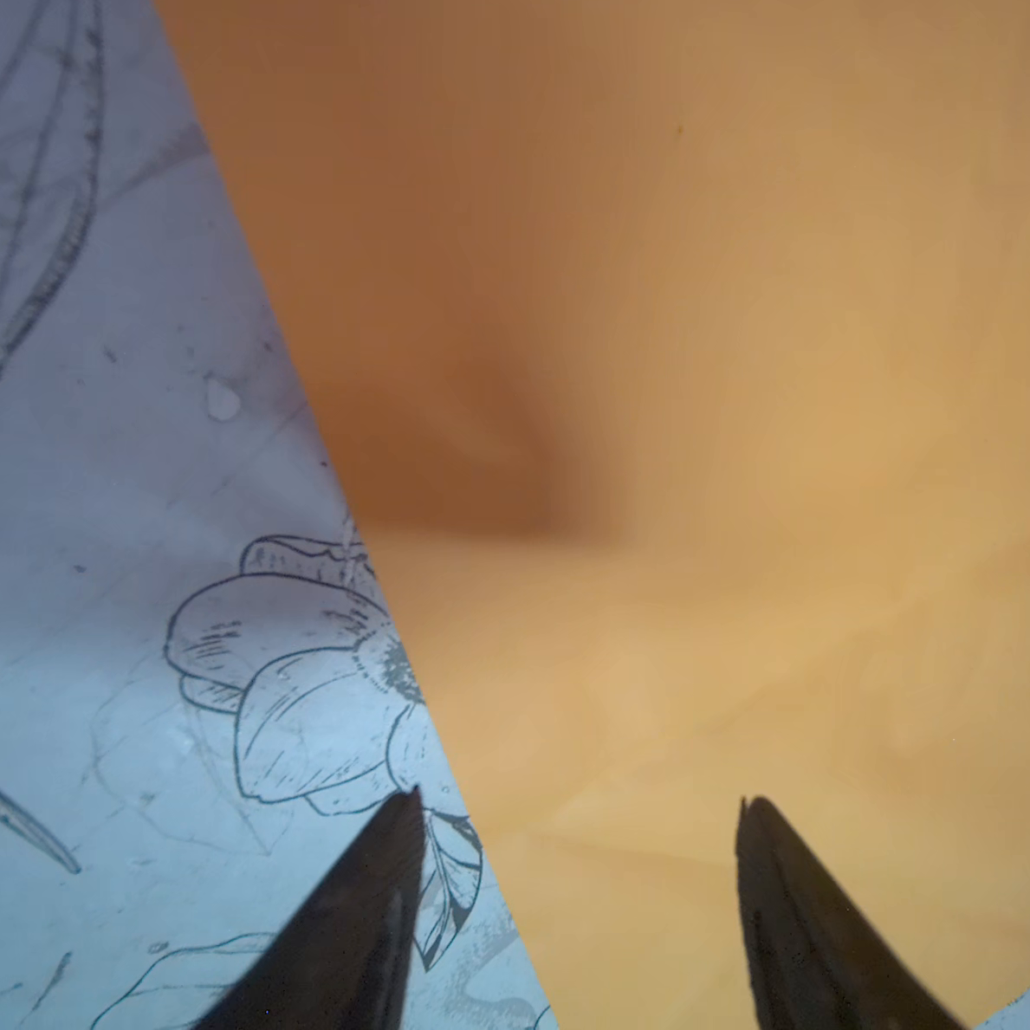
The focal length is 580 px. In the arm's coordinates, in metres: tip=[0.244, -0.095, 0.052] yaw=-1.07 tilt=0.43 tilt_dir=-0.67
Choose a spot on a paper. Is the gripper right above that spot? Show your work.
Paper: at (104, 721)
Spot straight below the gripper: (496, 680)
Offset right in the image ≈ -0.072 m
Offset up in the image ≈ 0.008 m (as if seen from straight overhead; perspective puts the point's pixel below the landing spot)
Image right, in the arm's axes = (cos(yaw), sin(yaw)) = (cos(-1.07), sin(-1.07)) = (0.480, -0.877)
Image up, in the arm's axes = (-sin(yaw), cos(yaw)) = (0.877, 0.480)
Move = offset right * image right + offset up * image up = -0.072 * (0.480, -0.877) + 0.008 * (0.877, 0.480) = (-0.028, 0.067) m
New position = tip + move = (0.244, -0.095) + (-0.028, 0.067) = (0.216, -0.028) m
Distance to move = sqrt((-0.028)^2 + 0.067^2) = 0.073 m
Lined up (within 0.02 m)? 0.073 >= 0.02, so no
